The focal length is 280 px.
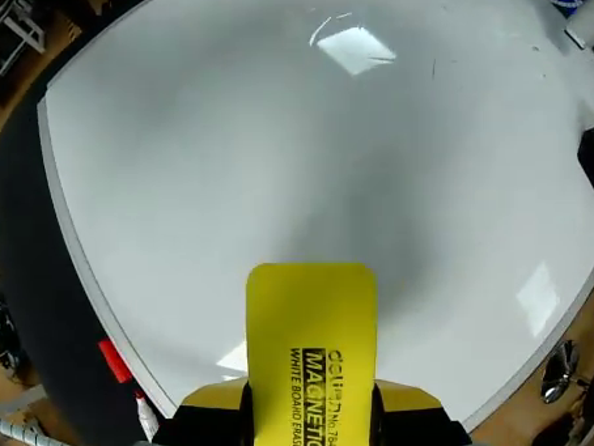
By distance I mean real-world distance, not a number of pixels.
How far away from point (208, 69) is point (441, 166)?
20.1cm

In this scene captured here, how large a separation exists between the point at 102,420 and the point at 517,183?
0.425 m

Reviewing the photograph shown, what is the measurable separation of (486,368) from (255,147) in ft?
0.792

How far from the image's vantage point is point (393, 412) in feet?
0.236

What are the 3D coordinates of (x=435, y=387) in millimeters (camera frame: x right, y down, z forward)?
(101, 117, 156)

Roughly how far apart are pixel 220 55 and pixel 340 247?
19.2 centimetres

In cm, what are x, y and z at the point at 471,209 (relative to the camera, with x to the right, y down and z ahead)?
(12.7, -1.4, 17.4)

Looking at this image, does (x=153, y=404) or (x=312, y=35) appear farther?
(x=312, y=35)

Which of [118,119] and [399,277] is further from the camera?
[118,119]

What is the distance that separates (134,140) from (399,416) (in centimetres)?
25.0

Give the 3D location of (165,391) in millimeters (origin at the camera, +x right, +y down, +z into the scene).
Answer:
(-103, 122, 162)

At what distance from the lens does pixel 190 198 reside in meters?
0.183

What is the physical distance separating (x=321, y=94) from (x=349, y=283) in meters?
0.150

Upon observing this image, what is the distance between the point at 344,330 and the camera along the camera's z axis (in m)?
0.097

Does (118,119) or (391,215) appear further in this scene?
(118,119)

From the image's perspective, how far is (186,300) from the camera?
173mm

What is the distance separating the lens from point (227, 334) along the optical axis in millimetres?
168

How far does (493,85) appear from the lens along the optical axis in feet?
0.627

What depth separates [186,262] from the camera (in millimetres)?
177

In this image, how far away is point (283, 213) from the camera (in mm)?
179

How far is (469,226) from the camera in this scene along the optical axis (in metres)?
0.172
